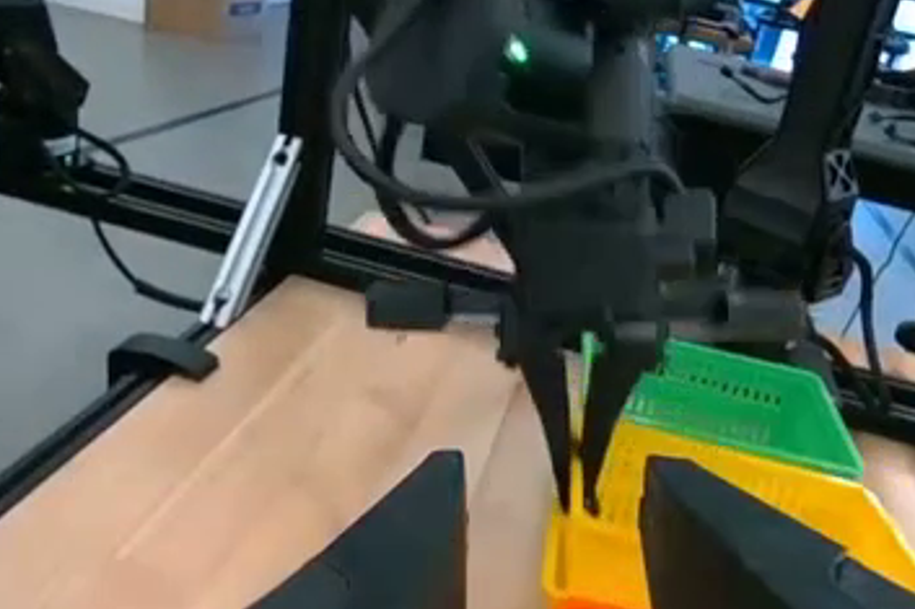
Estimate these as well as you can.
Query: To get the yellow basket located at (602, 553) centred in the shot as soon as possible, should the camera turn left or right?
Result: Right
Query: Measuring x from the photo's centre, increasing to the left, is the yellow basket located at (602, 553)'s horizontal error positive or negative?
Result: Negative
